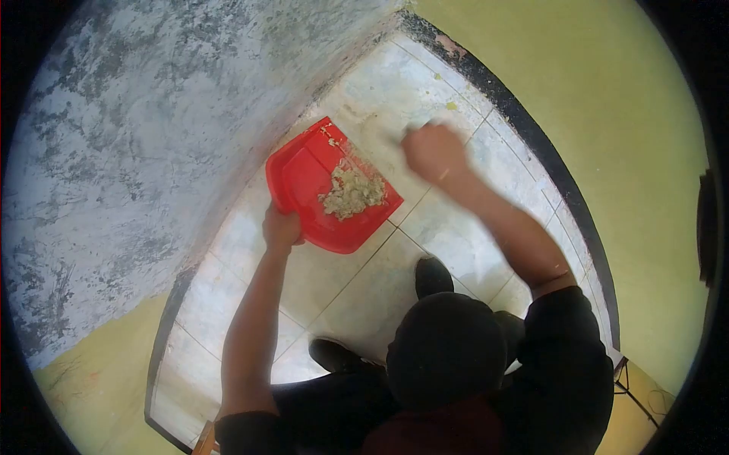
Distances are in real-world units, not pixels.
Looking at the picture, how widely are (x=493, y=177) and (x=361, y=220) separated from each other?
1.286 feet

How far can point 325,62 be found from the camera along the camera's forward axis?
1.322 ft

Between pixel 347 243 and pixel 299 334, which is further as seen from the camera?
pixel 299 334

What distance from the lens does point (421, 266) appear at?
0.572 metres

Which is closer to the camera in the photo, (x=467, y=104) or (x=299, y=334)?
(x=467, y=104)

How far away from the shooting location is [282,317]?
2.064ft

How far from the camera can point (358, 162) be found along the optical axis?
1.773 ft

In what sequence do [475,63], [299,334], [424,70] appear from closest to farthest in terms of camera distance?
[475,63], [424,70], [299,334]

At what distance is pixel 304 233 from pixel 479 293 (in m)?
0.529

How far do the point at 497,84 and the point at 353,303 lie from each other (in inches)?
27.99

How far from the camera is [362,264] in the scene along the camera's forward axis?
23.54 inches

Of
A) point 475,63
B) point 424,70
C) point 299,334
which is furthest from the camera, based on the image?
point 299,334

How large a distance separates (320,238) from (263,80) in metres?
0.338

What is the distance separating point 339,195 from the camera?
0.543m

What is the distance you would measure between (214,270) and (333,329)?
40.1cm

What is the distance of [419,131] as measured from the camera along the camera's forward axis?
0.915 feet

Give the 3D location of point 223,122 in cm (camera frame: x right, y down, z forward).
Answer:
(-22.2, -17.3, 30.3)

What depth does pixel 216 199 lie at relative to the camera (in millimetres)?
472

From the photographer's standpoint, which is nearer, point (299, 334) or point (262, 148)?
point (262, 148)

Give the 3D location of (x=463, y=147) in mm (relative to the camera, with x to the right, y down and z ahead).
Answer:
(132, -104, 264)

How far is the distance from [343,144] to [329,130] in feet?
0.166

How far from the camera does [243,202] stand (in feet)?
1.858

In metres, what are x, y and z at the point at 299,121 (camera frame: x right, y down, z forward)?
(-0.152, -0.268, 0.529)
